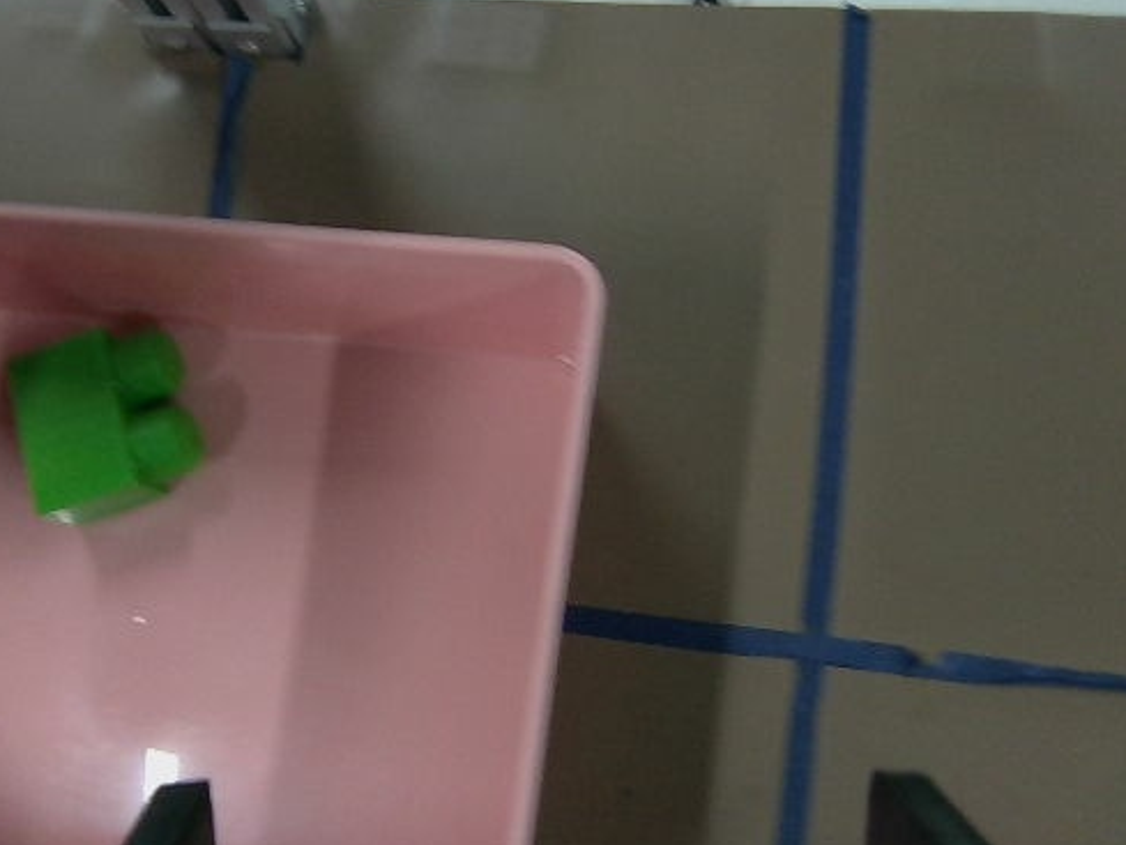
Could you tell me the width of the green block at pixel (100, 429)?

Close to 5.4 cm.

